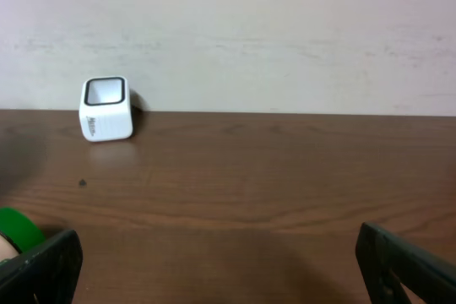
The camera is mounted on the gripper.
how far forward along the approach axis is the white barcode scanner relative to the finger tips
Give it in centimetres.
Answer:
Approx. 38.7 cm.
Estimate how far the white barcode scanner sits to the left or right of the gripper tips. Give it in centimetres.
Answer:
Left: 19.1 cm.
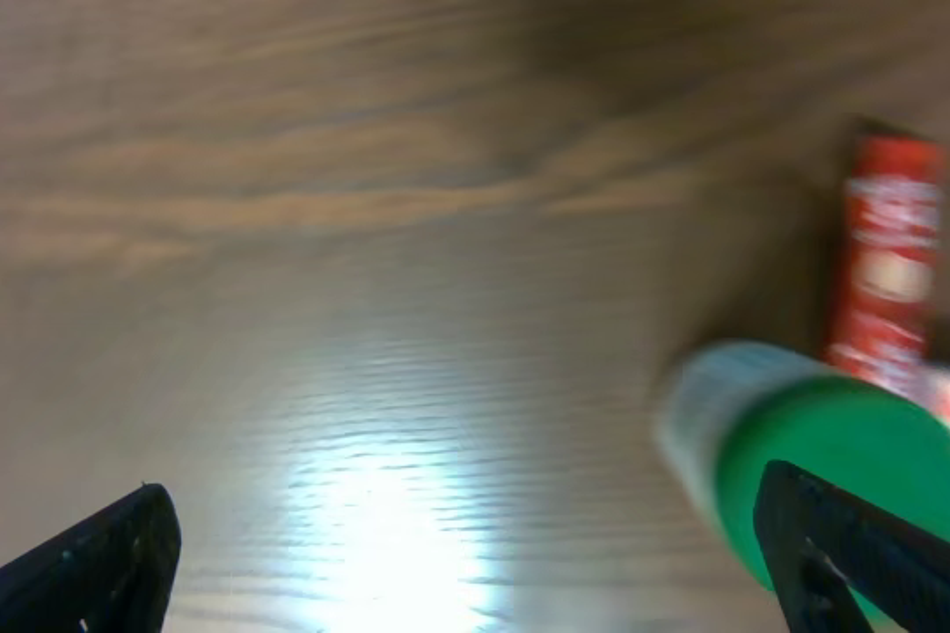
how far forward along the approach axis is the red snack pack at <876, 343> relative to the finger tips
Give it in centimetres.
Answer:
Approx. 11.5 cm.
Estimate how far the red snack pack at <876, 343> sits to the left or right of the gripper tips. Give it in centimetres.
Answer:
Right: 15.6 cm.
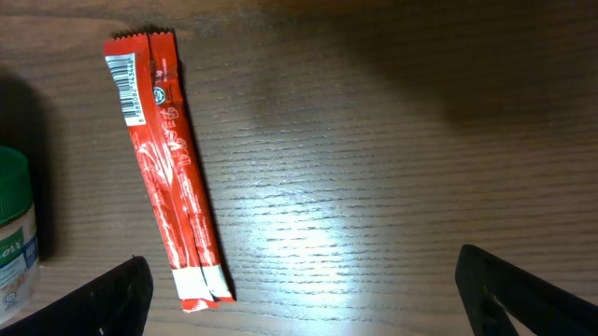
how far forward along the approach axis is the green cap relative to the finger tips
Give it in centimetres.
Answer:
Approx. 6.1 cm.
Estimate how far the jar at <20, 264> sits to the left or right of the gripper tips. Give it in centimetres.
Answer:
Left: 14.6 cm.
